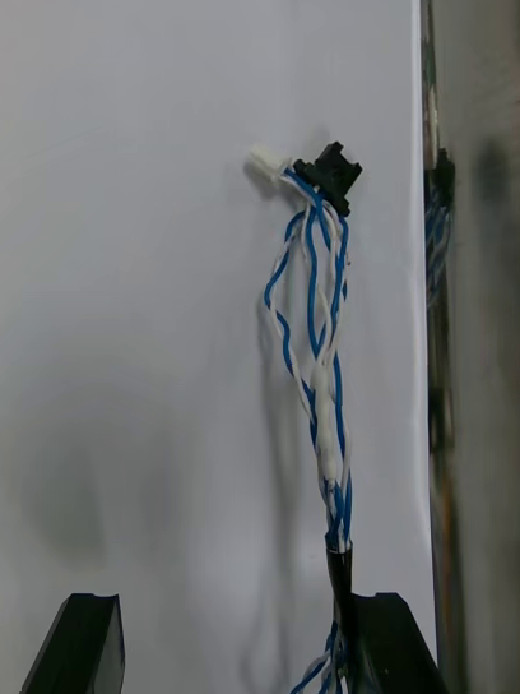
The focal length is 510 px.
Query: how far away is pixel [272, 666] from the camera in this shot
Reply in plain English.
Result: Measured from the camera, pixel [272, 666] is 0.126 m away.
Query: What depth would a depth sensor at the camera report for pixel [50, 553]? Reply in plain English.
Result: The depth of pixel [50, 553] is 0.113 m.
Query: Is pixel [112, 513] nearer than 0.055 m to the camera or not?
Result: no
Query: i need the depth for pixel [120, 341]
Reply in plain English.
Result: The distance from the camera to pixel [120, 341] is 0.108 m.
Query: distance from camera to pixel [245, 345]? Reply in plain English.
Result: The image puts pixel [245, 345] at a depth of 0.112 m.
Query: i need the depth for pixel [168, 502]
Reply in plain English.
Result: The image puts pixel [168, 502] at a depth of 0.115 m.
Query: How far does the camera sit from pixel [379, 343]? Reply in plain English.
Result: From the lens, pixel [379, 343] is about 0.117 m away.
